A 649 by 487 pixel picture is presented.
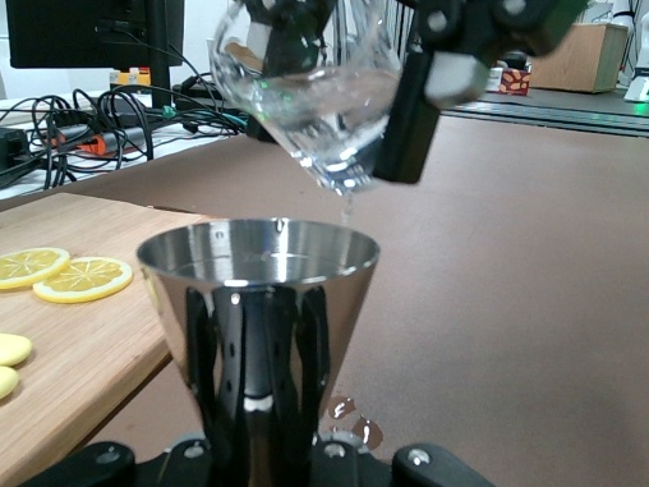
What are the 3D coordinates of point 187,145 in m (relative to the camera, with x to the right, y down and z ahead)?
(-0.233, -0.167, 0.824)

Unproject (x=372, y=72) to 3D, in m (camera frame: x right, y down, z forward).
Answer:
(0.017, -0.060, 0.172)

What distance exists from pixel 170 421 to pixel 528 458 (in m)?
0.163

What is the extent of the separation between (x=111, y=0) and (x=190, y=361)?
1041 mm

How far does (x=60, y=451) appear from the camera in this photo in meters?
0.200

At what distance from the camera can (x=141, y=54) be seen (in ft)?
3.414

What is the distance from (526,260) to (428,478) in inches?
14.46

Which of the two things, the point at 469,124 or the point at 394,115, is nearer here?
the point at 394,115

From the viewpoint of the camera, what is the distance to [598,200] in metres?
0.639

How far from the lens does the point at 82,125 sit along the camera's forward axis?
2.433 feet

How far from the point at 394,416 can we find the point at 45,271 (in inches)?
9.05

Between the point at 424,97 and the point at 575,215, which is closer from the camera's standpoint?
the point at 424,97

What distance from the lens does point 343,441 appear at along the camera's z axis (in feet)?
0.413

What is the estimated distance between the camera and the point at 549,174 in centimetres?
76.8

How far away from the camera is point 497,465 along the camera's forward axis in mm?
220

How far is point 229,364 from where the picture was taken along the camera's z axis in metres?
0.083

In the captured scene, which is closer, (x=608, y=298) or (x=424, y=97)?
(x=424, y=97)

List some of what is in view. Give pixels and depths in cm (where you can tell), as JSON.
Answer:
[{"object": "tipped glass cup", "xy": [304, 61]}, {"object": "jigger", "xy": [257, 299], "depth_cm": 7.8}]
